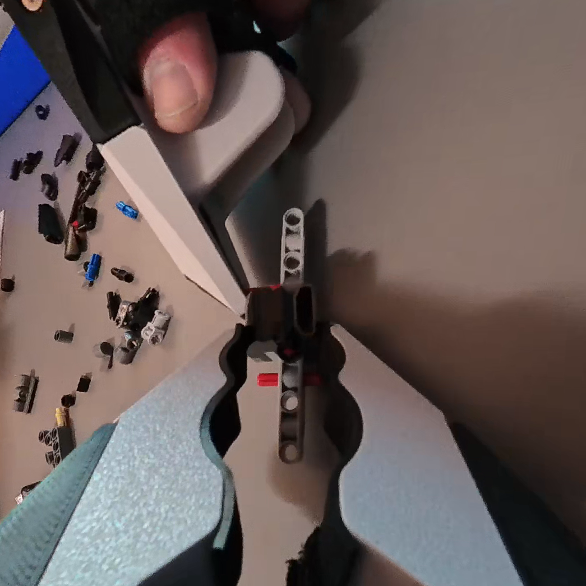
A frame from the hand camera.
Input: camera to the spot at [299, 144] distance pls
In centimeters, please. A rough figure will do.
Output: 19 centimeters
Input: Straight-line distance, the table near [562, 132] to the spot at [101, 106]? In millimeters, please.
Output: 126 millimeters
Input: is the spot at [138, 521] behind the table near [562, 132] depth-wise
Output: no
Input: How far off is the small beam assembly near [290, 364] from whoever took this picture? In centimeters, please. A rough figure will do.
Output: 14 centimeters
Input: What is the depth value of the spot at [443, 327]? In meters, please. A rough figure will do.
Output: 0.13 meters
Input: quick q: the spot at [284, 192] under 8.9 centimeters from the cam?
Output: no
